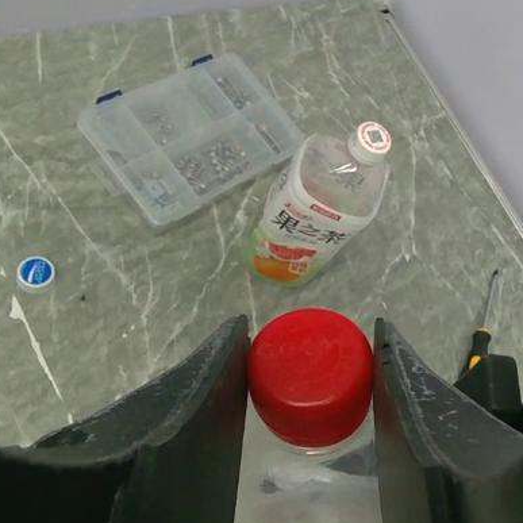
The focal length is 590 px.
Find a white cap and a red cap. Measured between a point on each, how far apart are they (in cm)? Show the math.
White cap: pixel (370, 141), depth ≈ 44.4 cm
Red cap: pixel (310, 353), depth ≈ 14.0 cm
Difference in the image plane ≈ 11.8 cm
Depth difference = 44.4 - 14.0 = 30.4 cm
Distance = √(difference in the image plane² + depth difference²) = √(11.8² + 30.4²) = 32.6 cm
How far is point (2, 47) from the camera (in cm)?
59.2
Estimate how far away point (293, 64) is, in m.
0.756
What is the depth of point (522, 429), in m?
0.185
